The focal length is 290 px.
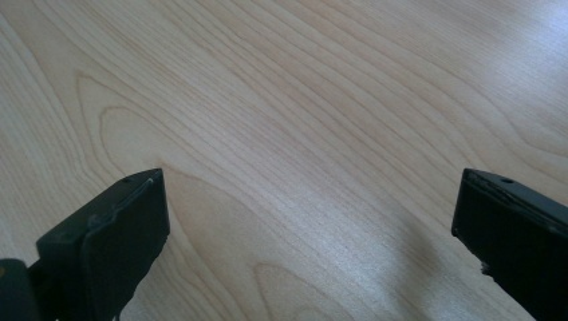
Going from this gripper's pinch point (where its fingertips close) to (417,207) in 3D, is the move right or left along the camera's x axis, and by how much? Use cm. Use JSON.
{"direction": "right", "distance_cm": 4.4}

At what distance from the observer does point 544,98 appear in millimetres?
142

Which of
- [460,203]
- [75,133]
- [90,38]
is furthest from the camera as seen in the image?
[90,38]

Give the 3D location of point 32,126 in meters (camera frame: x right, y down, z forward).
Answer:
(-0.113, -0.015, 0.130)

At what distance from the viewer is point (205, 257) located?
0.343ft

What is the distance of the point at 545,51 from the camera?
0.157 m

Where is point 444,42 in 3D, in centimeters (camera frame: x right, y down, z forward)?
(8.8, -6.5, 15.9)

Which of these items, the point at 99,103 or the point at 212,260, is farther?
the point at 99,103

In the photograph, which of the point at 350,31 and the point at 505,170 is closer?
the point at 505,170

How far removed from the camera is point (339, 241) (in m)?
0.108

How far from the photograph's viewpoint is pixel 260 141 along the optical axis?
0.419 ft

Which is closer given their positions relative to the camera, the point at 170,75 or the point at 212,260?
the point at 212,260

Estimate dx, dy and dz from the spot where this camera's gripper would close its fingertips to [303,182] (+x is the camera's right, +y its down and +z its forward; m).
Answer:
(-0.001, 0.003, 0.006)

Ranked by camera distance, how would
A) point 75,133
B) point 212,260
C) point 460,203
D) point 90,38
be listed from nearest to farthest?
point 460,203 → point 212,260 → point 75,133 → point 90,38

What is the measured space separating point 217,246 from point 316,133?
63 millimetres

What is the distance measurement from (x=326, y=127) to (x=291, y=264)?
61mm

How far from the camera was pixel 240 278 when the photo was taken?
101mm

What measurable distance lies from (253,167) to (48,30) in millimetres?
144

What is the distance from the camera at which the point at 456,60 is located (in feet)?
0.501

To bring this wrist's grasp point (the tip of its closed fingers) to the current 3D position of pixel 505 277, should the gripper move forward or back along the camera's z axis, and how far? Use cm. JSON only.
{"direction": "back", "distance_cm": 4.3}

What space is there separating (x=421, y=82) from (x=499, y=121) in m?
0.039

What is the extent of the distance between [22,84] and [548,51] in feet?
0.894

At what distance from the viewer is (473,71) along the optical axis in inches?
5.87

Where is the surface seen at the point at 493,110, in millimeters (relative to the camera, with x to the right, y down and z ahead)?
(100, -24, 138)

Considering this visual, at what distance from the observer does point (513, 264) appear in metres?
0.067

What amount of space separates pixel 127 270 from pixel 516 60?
0.198 metres

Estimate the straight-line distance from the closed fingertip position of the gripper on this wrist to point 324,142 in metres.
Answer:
0.023
